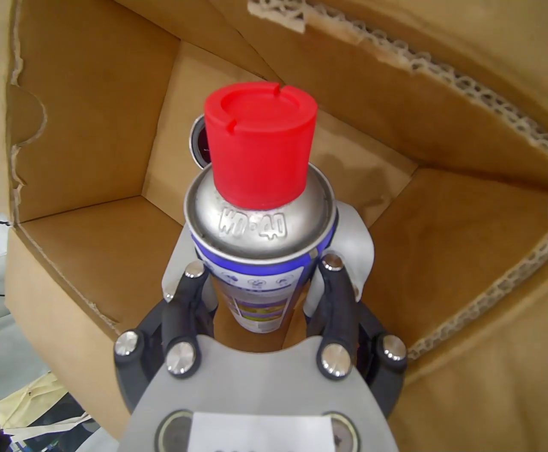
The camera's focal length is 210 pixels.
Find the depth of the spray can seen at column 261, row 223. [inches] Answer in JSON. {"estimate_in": 2.9}
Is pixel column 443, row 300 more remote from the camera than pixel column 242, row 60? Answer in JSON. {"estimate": false}
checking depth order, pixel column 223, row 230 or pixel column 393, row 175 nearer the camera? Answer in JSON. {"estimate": "pixel column 223, row 230"}
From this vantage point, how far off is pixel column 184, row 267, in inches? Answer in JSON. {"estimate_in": 3.7}
